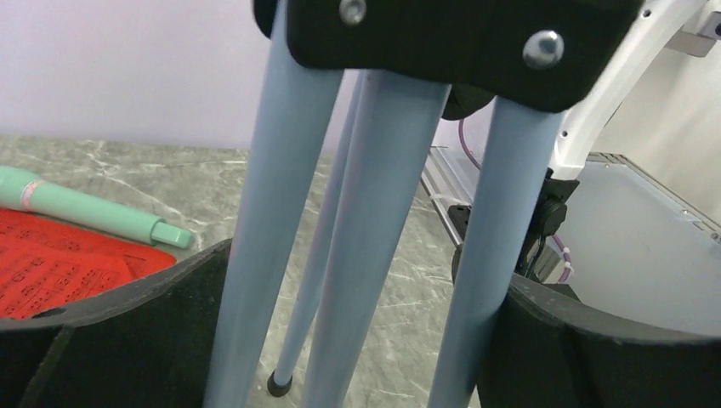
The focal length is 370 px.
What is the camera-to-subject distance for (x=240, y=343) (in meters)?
0.089

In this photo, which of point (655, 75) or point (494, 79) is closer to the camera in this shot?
point (494, 79)

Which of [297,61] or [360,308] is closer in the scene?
[297,61]

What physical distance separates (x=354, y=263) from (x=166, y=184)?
472 mm

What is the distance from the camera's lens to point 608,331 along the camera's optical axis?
64 millimetres

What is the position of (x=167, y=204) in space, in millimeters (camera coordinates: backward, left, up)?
(-456, 240, 2)

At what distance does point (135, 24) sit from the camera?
1.594ft

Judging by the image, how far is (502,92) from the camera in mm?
62

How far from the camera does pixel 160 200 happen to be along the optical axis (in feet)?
1.507

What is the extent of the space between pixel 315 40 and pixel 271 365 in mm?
320

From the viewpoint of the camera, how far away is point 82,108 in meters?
0.538

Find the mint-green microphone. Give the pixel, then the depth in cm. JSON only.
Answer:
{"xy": [85, 212], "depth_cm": 38.5}

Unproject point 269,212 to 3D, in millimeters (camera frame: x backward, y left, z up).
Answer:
(-74, 18, -1)

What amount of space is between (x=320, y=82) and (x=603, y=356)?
0.065 metres

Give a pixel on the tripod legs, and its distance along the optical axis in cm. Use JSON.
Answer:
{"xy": [374, 238], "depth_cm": 8.7}

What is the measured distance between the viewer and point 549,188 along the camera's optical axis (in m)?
0.371

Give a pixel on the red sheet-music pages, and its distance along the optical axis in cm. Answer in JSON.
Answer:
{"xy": [59, 272], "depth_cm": 34.7}

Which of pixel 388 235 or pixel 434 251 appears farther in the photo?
pixel 434 251

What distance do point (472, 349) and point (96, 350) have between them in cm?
8.5

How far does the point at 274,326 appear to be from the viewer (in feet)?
1.146
